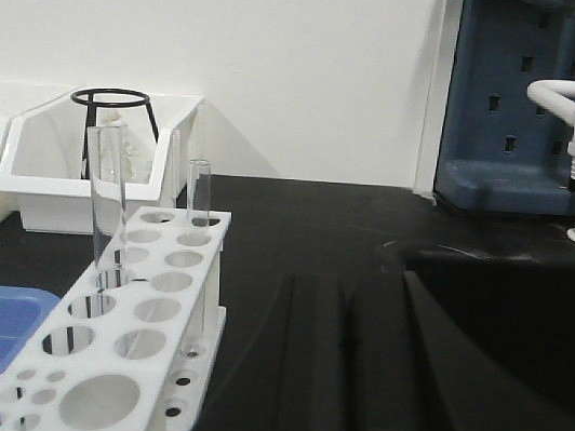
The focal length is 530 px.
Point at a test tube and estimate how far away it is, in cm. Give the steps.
Position in the image: (104, 138)
Edges: (104, 127), (111, 288)
Size in pixels = √((111 − 104)² + (288 − 127)²) = 161 px
True size ≈ 9.0 cm
Depth = focal length × true size / size in pixels = 530 × 9.0 / 161 = 29.6 cm
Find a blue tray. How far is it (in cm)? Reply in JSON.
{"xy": [25, 306], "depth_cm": 38.9}
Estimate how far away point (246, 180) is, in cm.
75.7
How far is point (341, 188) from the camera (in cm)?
76.4
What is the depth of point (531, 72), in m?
0.722
